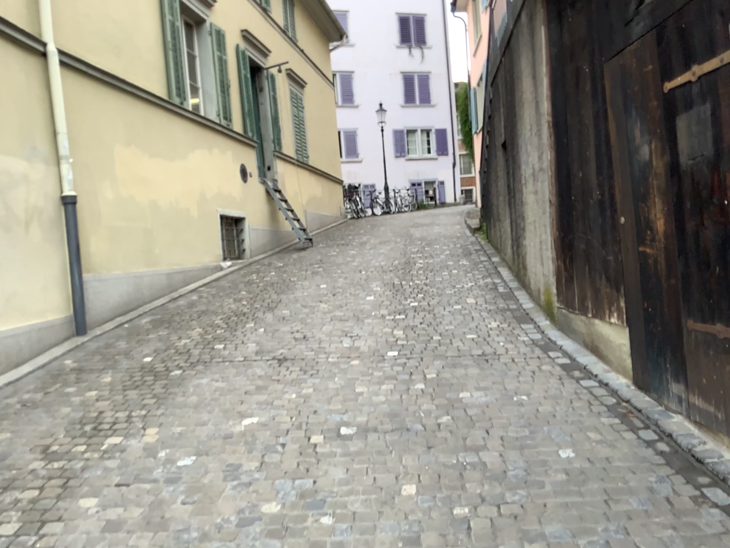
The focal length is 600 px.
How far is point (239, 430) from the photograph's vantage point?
11.8 ft

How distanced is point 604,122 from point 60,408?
424cm

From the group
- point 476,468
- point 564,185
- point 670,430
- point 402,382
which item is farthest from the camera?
point 564,185

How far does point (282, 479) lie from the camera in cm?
301

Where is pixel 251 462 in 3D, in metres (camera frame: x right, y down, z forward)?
(-0.57, 1.00, 3.20)

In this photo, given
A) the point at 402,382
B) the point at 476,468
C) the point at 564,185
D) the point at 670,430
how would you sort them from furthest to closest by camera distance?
the point at 564,185, the point at 402,382, the point at 670,430, the point at 476,468

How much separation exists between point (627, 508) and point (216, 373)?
10.2 feet

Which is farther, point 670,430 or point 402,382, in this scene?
point 402,382

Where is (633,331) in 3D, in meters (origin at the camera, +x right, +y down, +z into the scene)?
(1.75, 0.36, 3.84)

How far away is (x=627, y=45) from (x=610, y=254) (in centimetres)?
133

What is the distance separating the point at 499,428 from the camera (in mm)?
3465

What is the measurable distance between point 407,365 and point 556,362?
111cm

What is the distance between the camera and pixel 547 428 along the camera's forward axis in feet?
11.3

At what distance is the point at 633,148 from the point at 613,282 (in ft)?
3.08

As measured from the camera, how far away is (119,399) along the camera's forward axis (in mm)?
4297

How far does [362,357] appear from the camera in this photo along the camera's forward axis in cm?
493

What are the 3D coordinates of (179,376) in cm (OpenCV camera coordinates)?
(-140, 80, 471)

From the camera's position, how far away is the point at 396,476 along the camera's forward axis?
2.97 m

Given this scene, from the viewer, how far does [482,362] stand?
458 cm

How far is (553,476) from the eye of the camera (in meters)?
2.90

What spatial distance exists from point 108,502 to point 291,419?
119 centimetres

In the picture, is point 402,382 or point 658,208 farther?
point 402,382
